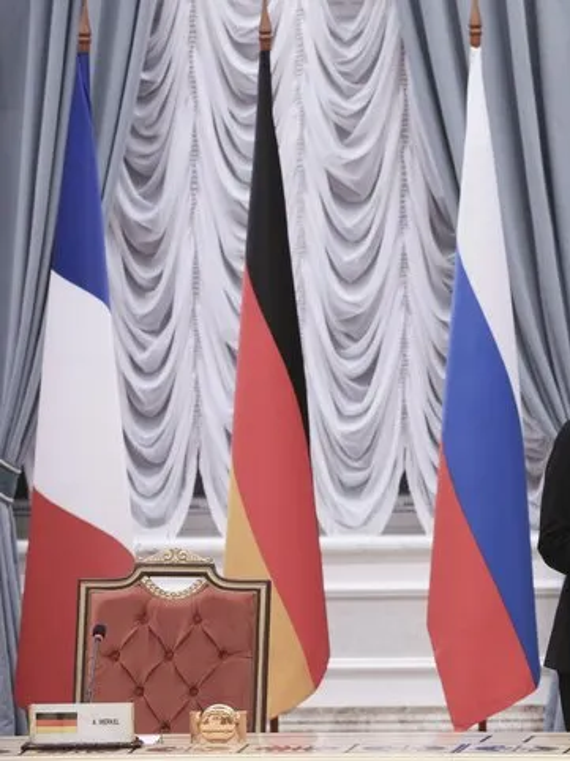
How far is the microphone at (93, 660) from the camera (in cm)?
718.1
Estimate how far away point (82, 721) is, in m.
6.736
